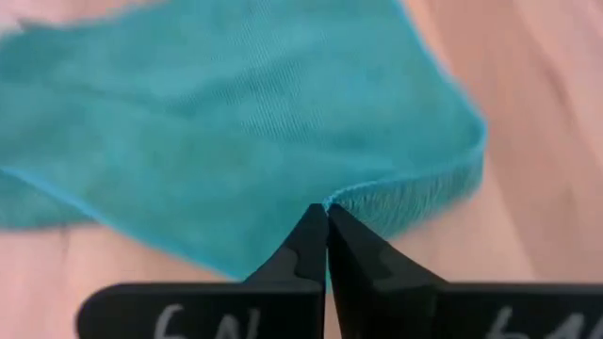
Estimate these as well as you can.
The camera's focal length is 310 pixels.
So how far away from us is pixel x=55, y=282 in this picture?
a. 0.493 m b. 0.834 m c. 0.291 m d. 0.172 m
d
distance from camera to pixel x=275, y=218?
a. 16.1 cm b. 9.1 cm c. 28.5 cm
a
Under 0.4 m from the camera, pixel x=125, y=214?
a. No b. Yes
b
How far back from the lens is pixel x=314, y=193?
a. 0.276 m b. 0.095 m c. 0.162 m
c
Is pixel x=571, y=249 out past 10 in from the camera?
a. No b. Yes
a
